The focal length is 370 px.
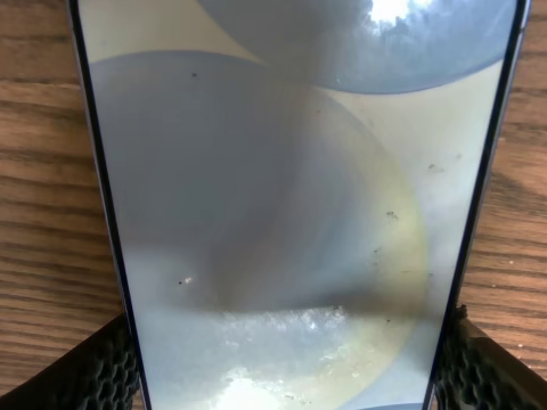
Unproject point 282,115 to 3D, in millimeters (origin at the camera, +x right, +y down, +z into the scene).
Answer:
(2, -17, 72)

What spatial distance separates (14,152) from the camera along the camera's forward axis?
0.08 meters

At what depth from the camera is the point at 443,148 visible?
2.90 inches

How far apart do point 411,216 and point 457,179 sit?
0.039 ft

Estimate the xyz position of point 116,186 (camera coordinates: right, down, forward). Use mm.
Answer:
(-33, -4, 77)

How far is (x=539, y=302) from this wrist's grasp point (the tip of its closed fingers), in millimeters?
71

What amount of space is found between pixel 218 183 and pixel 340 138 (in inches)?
1.03

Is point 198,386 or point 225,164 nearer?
point 225,164

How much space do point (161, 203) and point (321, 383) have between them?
0.06 meters

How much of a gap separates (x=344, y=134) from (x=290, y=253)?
0.092 ft

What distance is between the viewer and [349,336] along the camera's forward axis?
9.0 cm

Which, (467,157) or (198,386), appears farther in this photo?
(198,386)

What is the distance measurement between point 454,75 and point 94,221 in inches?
3.26

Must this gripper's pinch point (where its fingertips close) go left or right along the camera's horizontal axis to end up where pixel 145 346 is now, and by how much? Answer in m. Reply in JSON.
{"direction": "left", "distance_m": 0.031}

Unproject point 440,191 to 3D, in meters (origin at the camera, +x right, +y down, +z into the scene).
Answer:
(0.035, -0.003, 0.077)

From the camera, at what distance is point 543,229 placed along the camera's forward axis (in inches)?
3.45

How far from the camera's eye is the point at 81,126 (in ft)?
0.26

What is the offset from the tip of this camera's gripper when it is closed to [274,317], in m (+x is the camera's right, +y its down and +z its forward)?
(0.001, -0.007, -0.007)

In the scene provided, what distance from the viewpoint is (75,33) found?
0.07 meters

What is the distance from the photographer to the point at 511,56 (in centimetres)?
6.8

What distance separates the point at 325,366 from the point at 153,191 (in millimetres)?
60

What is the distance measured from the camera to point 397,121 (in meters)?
0.07

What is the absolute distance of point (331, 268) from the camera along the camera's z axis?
0.273ft

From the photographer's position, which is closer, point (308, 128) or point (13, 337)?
point (308, 128)
